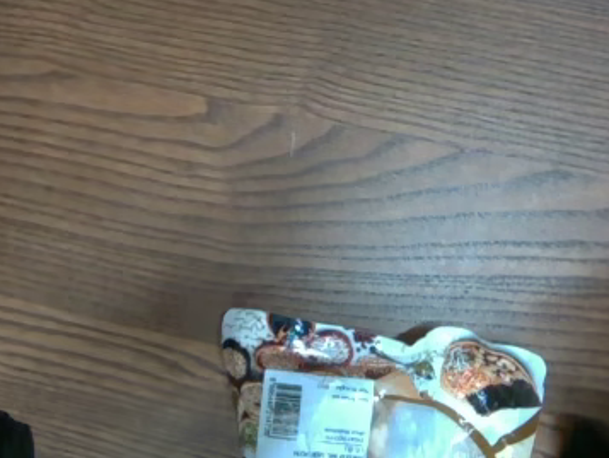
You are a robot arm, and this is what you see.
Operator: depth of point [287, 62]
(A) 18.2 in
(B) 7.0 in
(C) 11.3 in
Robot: C
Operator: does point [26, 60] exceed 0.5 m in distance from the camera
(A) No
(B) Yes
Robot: A
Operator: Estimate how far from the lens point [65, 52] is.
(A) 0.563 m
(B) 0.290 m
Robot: B
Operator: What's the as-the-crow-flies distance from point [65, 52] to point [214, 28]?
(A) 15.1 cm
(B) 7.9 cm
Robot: B
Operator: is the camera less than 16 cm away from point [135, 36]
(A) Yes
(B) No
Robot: B
